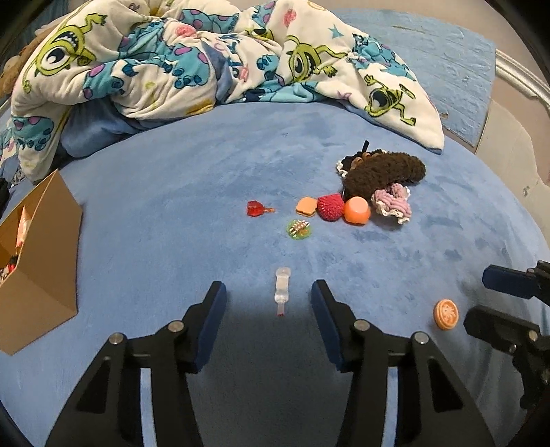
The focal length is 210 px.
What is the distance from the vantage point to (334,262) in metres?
0.154

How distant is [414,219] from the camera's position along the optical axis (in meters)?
0.178

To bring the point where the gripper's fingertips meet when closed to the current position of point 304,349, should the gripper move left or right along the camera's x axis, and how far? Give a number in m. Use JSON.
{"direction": "right", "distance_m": 0.022}

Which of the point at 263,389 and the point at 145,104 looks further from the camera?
the point at 145,104

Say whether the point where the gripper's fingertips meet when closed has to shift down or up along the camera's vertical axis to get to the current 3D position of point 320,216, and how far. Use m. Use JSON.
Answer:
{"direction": "up", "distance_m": 0.047}

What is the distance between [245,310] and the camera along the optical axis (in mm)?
133

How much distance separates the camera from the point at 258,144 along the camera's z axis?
0.285 m

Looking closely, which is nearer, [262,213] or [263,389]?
[263,389]

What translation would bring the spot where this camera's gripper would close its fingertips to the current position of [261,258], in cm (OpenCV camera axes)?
(-0.6, -1.4, 3.0)

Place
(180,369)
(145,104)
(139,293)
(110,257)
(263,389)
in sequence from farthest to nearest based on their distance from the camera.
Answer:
(145,104)
(110,257)
(139,293)
(263,389)
(180,369)

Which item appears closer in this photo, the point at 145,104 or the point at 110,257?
the point at 110,257

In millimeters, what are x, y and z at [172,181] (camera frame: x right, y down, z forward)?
(-121, -61, 240)

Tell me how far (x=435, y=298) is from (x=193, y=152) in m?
0.340

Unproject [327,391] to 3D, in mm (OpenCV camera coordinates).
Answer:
(34, 94, 94)

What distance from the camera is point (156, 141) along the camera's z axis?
34.3cm

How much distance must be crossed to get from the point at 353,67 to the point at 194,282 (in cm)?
56.9

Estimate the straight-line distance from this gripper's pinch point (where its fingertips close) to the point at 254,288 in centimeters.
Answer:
1.8

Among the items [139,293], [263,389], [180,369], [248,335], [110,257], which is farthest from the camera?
[110,257]

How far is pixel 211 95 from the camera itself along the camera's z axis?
42.8cm

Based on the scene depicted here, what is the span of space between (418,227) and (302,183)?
0.431ft

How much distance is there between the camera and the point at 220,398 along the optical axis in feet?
0.307

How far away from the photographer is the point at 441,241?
15.8 cm

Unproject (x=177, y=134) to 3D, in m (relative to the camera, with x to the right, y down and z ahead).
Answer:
(-0.175, -0.182, 0.348)

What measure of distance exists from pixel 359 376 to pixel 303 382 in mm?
65

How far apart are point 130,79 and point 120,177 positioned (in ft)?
0.779

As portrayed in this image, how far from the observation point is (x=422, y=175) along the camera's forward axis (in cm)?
19.9

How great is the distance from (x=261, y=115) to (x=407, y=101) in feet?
0.964
